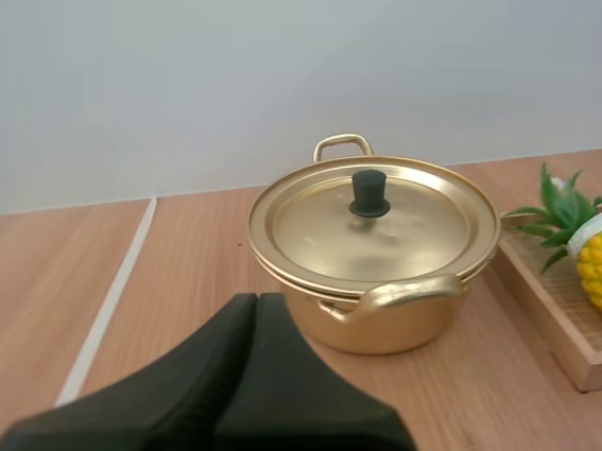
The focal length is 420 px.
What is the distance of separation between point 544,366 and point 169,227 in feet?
1.16

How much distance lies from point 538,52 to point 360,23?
0.20 metres

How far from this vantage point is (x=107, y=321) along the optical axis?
1.063 feet

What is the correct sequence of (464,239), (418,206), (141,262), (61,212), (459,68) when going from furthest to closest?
(61,212)
(459,68)
(141,262)
(418,206)
(464,239)

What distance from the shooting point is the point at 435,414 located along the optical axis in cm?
23.4

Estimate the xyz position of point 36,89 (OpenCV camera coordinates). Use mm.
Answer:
(-265, -136, 414)

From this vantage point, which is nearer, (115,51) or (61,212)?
(115,51)

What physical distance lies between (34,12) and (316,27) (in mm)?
259

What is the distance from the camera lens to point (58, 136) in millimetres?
443

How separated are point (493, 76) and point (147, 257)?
40.5cm

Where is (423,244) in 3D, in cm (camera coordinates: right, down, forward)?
(7.5, 1.2, 25.1)

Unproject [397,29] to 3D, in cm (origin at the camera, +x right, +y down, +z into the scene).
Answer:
(9.6, -19.6, 40.5)

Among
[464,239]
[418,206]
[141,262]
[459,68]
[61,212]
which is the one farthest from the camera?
[61,212]

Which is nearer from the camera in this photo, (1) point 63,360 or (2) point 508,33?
(1) point 63,360

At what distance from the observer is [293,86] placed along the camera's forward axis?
0.43 metres

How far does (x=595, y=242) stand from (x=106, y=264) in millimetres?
394

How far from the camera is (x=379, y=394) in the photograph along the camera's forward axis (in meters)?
0.25

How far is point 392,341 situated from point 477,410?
0.198 feet

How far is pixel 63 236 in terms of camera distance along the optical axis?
0.44 meters

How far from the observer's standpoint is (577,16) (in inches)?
16.14

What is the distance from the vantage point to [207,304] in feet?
1.09

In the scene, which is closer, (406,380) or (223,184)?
(406,380)

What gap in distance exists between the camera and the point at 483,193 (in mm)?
291
